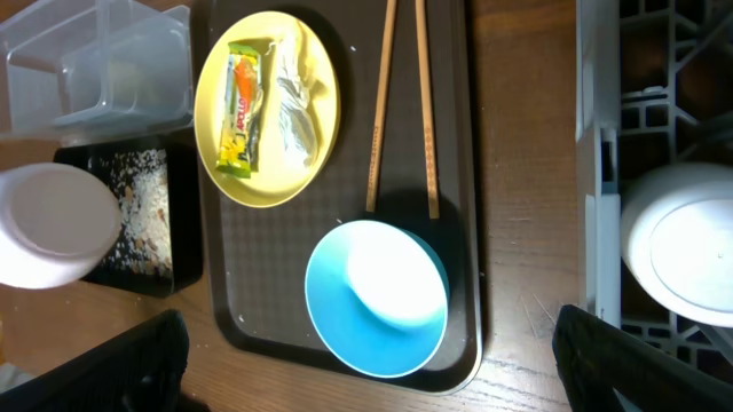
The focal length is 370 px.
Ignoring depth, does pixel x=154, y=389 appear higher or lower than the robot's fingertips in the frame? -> Lower
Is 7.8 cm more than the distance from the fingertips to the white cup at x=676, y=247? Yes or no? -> No
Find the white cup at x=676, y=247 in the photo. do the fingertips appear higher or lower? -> Lower
